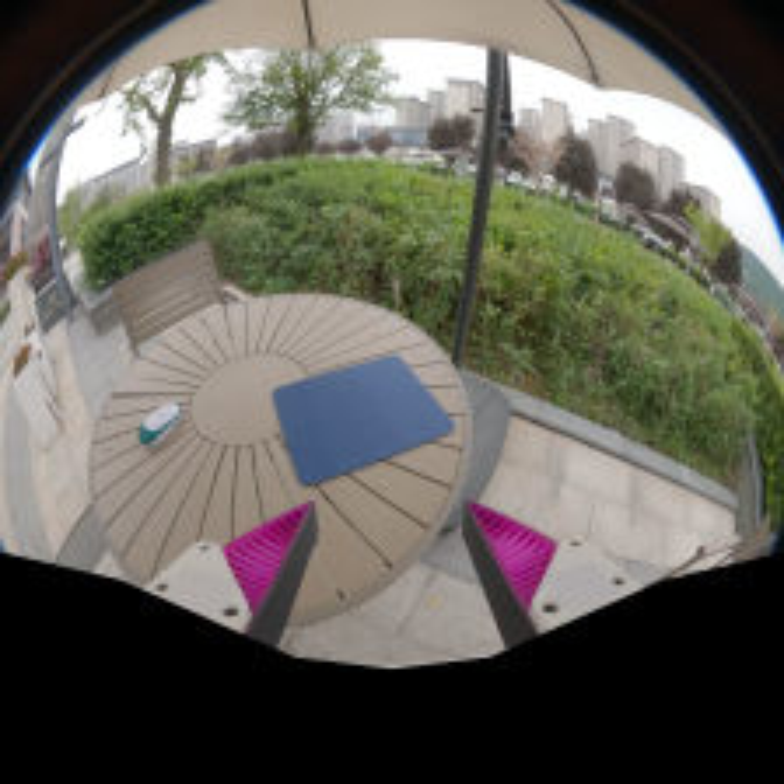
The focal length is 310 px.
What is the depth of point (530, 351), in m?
1.54
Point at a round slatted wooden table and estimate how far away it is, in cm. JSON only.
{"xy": [246, 491], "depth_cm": 37.7}
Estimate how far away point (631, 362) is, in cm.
128.5
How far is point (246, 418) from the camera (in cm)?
47.0
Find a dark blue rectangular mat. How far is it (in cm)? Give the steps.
Location: (362, 418)
Edges: (285, 439), (428, 392)
Size in the image = √((428 − 285)² + (439 − 392)²) = 151 px
Real size ≈ 25.1 cm
Depth = focal length × real size / size in the image = 310 × 25.1 / 151 = 51.5 cm
